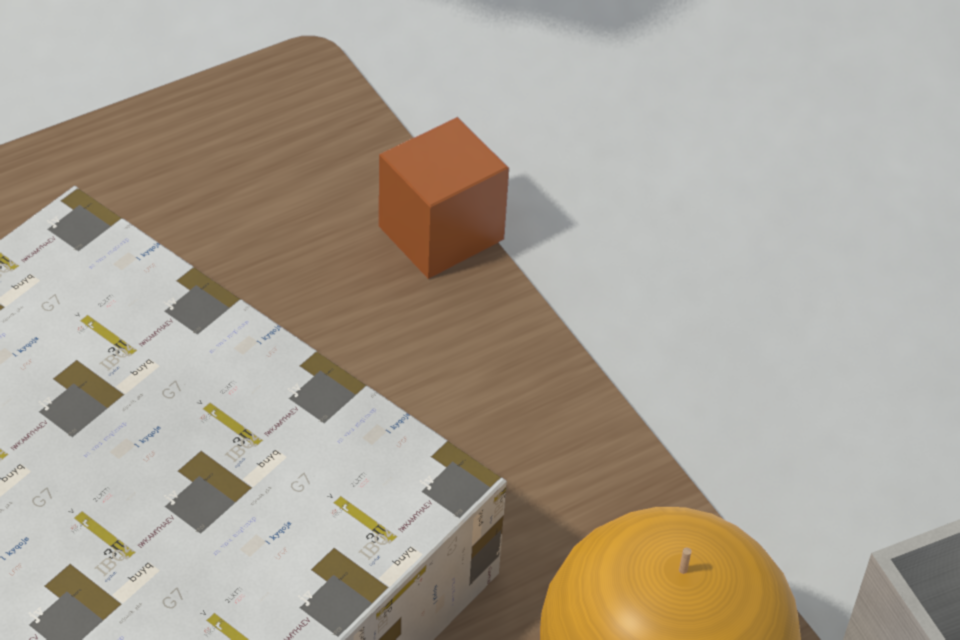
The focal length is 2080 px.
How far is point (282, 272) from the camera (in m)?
0.79
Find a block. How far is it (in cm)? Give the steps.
Position in the image: (442, 196)
Opposite edges: (414, 137), (472, 254)
Size in pixels = sqrt((472 - 414)^2 + (254 - 137)^2) = 131 px
True size: about 5.1 cm
Depth = focal length * true size / size in pixels = 2080 * 5.1 / 131 = 81.0 cm
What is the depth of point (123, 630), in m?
0.62
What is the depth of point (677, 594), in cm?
61.9
